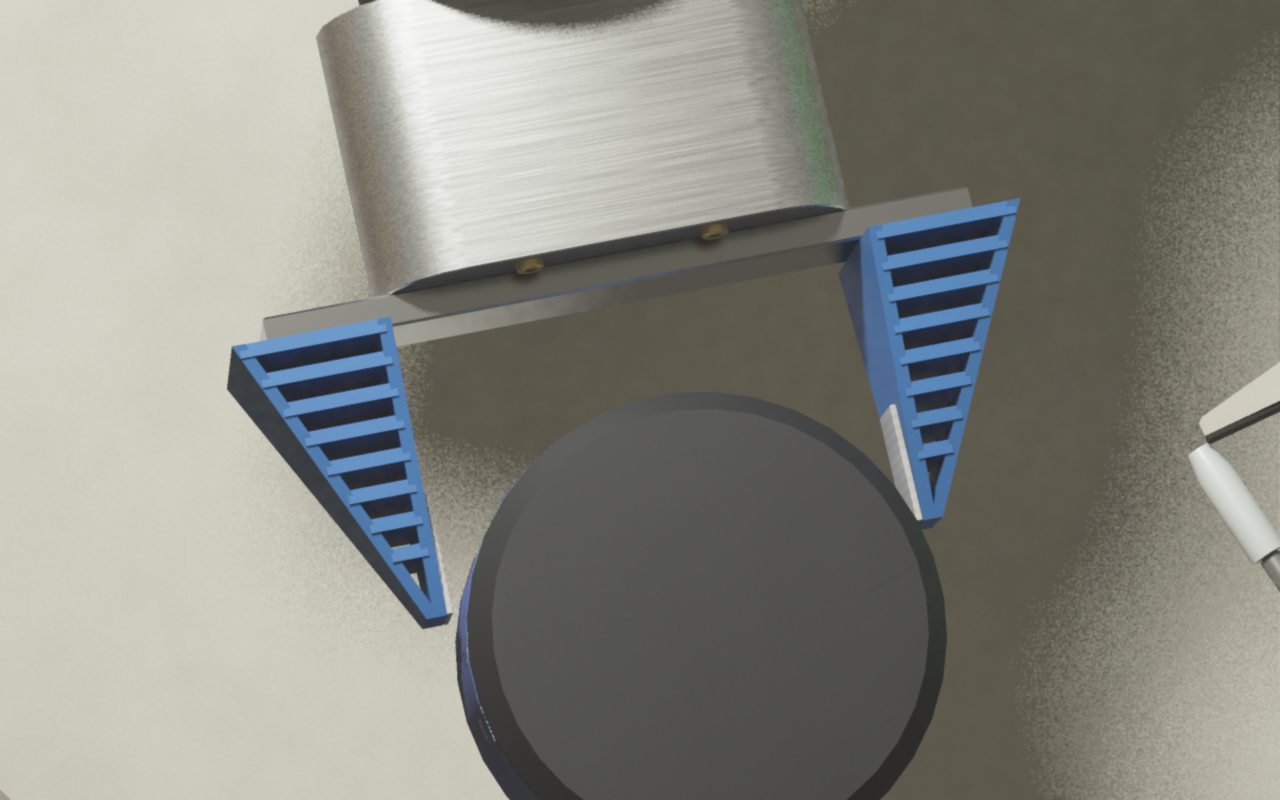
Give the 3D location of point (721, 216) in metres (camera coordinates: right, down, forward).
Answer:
(0.015, -0.033, 0.797)

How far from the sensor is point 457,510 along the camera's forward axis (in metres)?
1.097

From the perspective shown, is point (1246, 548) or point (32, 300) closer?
point (1246, 548)

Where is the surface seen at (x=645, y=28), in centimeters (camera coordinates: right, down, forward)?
(0.1, -6.7, 80.3)

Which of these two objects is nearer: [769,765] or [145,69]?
[769,765]

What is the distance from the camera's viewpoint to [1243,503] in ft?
3.278

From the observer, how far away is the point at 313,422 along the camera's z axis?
79.3cm

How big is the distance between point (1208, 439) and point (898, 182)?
152 millimetres

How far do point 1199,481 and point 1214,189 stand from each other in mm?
141

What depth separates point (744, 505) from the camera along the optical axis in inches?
30.93

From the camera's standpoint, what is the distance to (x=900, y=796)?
3.517 feet

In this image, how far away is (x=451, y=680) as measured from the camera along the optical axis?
1.082 m

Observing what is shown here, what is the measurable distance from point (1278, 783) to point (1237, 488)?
0.104 m

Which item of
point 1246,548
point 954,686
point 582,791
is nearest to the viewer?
point 582,791

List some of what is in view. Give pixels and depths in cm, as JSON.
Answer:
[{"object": "can", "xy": [701, 613], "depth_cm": 78.1}]

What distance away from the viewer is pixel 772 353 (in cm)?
111.0

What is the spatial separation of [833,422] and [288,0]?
17.9 centimetres

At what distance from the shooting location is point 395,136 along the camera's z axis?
796 millimetres
